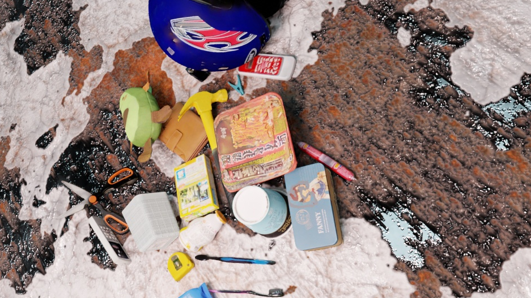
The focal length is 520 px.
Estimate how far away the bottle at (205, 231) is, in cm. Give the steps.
Opposite edges: (182, 245), (223, 214)
Physical size across the view ≈ 11.3 cm
Size in pixels = √((223 − 182)² + (245 − 214)²) = 51 px
Distance = focal length × physical size / size in pixels = 520 × 11.3 / 51 = 115.2 cm
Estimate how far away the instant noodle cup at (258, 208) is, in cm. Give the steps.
Opposite edges: (232, 211), (288, 211)
Physical size across the view ≈ 11.5 cm
Size in pixels = 288 − 232 = 56 px
Distance = focal length × physical size / size in pixels = 520 × 11.5 / 56 = 106.8 cm
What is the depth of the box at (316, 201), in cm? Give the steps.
Opposite edges: (306, 165), (320, 249)
Physical size across the view ≈ 17.1 cm
Size in pixels = √((320 − 306)² + (249 − 165)²) = 85 px
Distance = focal length × physical size / size in pixels = 520 × 17.1 / 85 = 104.6 cm
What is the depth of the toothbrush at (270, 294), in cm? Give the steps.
Opposite edges: (209, 291), (283, 290)
Physical size across the view ≈ 15.8 cm
Size in pixels = √((283 − 209)² + (291 − 290)²) = 74 px
Distance = focal length × physical size / size in pixels = 520 × 15.8 / 74 = 111.0 cm
